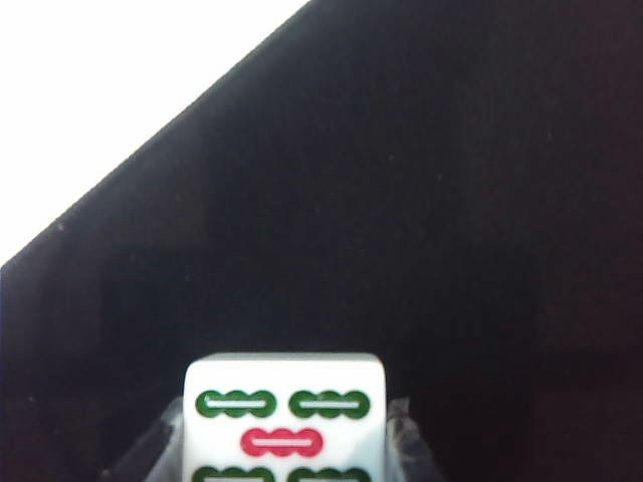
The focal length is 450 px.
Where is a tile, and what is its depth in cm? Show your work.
Location: (282, 422)
Endpoints: (183, 417), (386, 417)
Span in pixels = 386 − 183 = 203 px
Real span ≈ 4.3 cm
Distance from the camera = focal length × real span / span in pixels = 450 × 4.3 / 203 = 9.5 cm
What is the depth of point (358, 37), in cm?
12.3
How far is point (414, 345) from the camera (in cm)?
12.6
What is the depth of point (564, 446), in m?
0.128
